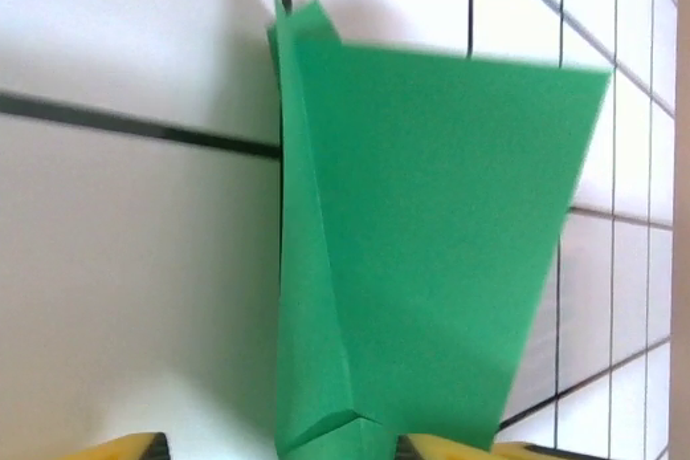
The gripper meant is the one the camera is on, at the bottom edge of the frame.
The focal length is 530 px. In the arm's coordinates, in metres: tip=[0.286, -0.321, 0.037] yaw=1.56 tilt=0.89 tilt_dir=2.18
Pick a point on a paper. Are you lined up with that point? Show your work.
Paper: pixel (423, 211)
Where the gripper would land, going straight down: (181, 422)
Offset right in the image: about 0.044 m
Offset up in the image: about 0.047 m
Image right, in the arm's axes = (cos(yaw), sin(yaw)) = (cos(1.56), sin(1.56)) = (0.011, 1.000)
Image up, in the arm's axes = (-sin(yaw), cos(yaw)) = (-1.000, 0.011)
Move = offset right * image right + offset up * image up = 0.044 * (0.011, 1.000) + 0.047 * (-1.000, 0.011) = (-0.047, 0.045) m
Target = tip + move = (0.286, -0.321) + (-0.047, 0.045) = (0.239, -0.276) m
Length of the move = sqrt((-0.047)^2 + 0.045^2) = 0.065 m
Lined up (within 0.02 m)? 0.065 >= 0.02, so no
